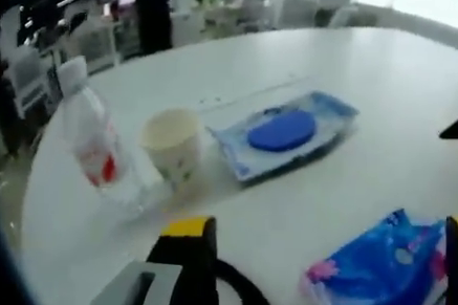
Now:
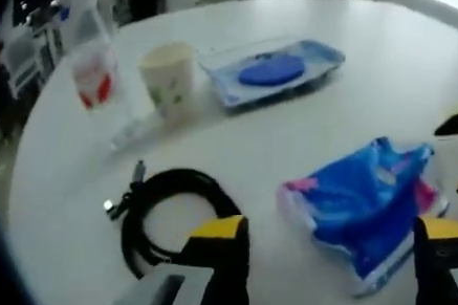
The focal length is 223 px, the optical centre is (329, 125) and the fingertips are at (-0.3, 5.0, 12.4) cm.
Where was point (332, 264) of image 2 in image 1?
out of view
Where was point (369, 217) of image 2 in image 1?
[389, 302]
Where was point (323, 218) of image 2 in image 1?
out of view
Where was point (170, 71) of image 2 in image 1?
[176, 152]
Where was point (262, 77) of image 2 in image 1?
[273, 142]
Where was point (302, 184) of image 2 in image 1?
[322, 271]
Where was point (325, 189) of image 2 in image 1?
[345, 275]
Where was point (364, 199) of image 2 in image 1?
[383, 283]
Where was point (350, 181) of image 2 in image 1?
[369, 264]
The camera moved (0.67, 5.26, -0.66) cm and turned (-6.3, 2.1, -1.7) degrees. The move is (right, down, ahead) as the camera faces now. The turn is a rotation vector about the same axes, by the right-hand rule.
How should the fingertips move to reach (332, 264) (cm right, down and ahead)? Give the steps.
Same point in image 1: out of view, so can't triangulate
Depth ≈ 13.7 cm
Right of the camera ≈ 0.2 cm
Down from the camera ≈ 9.9 cm
From the fingertips = (right, down, depth) − fingertips = (0.2, 9.9, 13.7) − (-0.3, 5.0, 12.4) = (0.5, 4.9, 1.3) cm
Between the fingers? no
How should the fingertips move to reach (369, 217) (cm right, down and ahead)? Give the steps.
Same point in image 1: (389, 302)
Lens distortion: too large to triangulate
Depth ≈ 14.0 cm
Right of the camera ≈ 2.7 cm
Down from the camera ≈ 6.2 cm
From the fingertips = (right, down, depth) − fingertips = (2.7, 6.2, 14.0) − (-0.3, 5.0, 12.4) = (3.0, 1.2, 1.6) cm
Between the fingers? no
